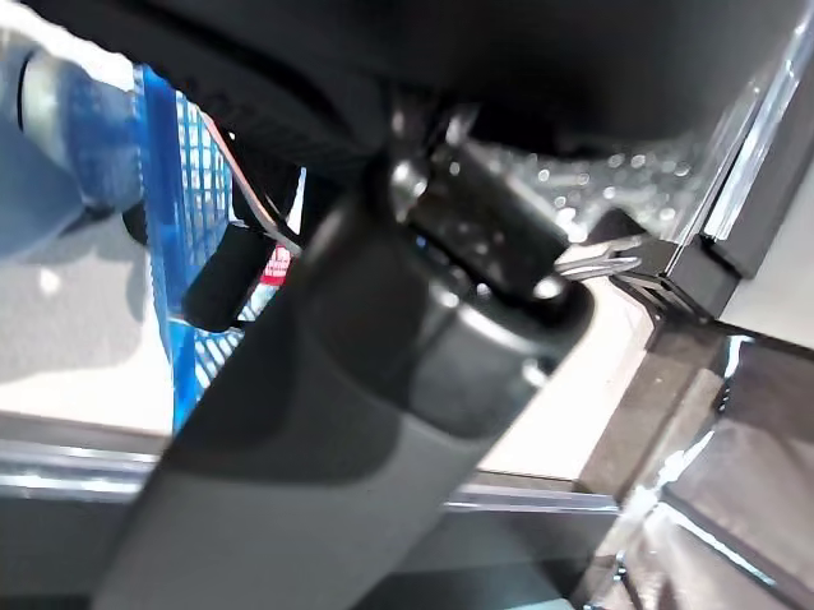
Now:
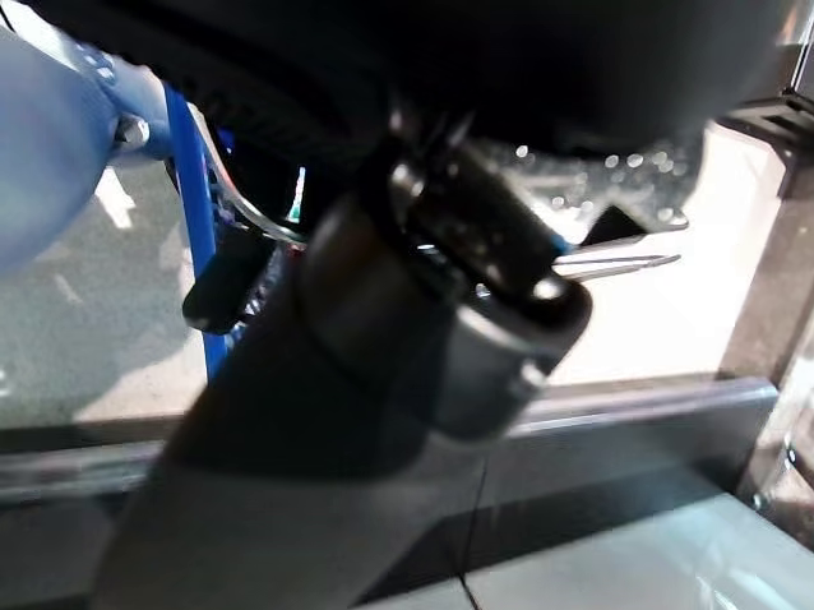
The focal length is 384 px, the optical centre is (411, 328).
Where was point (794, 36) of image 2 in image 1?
[676, 237]
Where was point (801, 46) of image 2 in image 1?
[677, 245]
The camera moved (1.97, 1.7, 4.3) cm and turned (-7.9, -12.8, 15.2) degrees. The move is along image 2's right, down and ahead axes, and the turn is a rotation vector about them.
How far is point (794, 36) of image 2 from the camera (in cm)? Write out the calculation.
Match in image 1: (676, 237)
Lens distortion: too large to triangulate
Estimated depth ≈ 58.5 cm
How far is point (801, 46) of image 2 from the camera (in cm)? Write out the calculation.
Match in image 1: (677, 245)
Lens distortion: too large to triangulate
Estimated depth ≈ 58.1 cm
